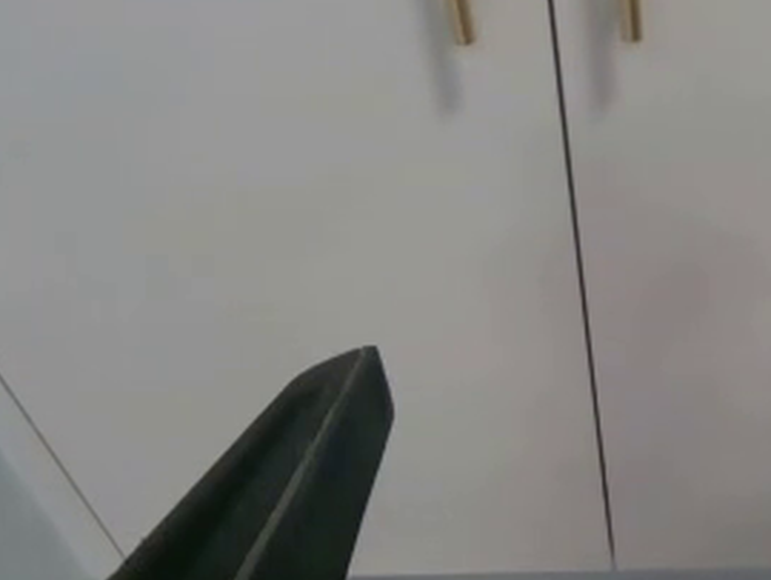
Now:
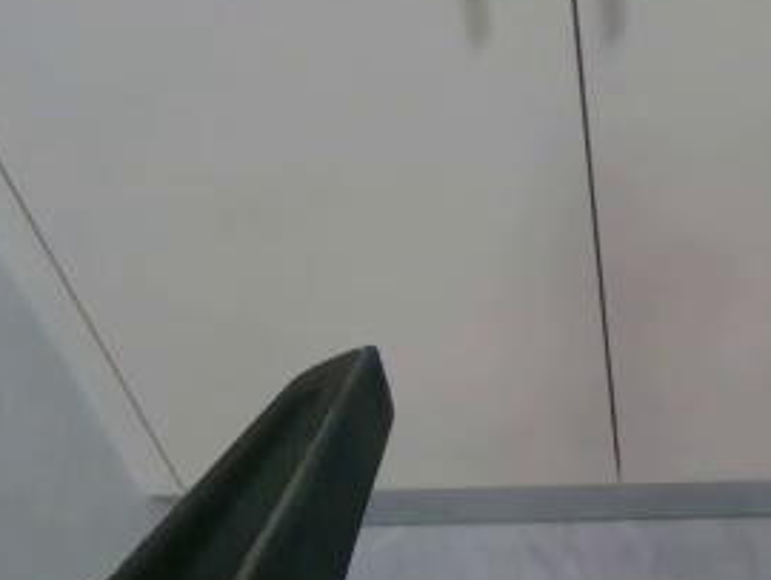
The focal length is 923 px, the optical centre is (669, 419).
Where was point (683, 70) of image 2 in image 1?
[685, 139]
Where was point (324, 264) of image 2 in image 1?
[280, 347]
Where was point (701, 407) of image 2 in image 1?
[704, 493]
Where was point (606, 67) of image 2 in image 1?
[596, 136]
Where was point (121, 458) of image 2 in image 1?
[66, 546]
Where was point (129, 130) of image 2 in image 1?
[51, 206]
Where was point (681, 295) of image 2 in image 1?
[682, 379]
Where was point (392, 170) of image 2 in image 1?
[353, 248]
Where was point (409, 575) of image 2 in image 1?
out of view
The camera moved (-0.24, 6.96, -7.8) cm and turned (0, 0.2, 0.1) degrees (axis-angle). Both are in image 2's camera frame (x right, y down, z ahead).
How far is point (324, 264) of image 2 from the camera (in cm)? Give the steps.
Same point in image 1: (280, 347)
Lens distortion: small
Corrected for the turn = (280, 347) rotated by (0, -0.2, -0.1) degrees = (276, 348)
Parallax in y = 348 - 264 = 84 px
Pixels from centre = 348 - 419 = -71 px
Depth = (focal length * move down - pixels from centre * move ahead) / parallax = (923 * 6.96 - (-71) * (-7.8)) / 84 = (6424.08 - 553.8) / 84 = 5870.28 / 84 = 69.9 cm
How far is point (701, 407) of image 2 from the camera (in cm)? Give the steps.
Same point in image 1: (704, 493)
Lens distortion: small
Corrected for the turn = (704, 493) rotated by (0, -0.2, -0.1) degrees = (701, 493)
Parallax in y = 493 - 407 = 86 px
Pixels from centre = 493 - 419 = 74 px
Depth = (focal length * move down - pixels from centre * move ahead) / parallax = (923 * 6.96 - 74 * (-7.8)) / 86 = (6424.08 - (-577.2)) / 86 = 7001.28 / 86 = 81.4 cm
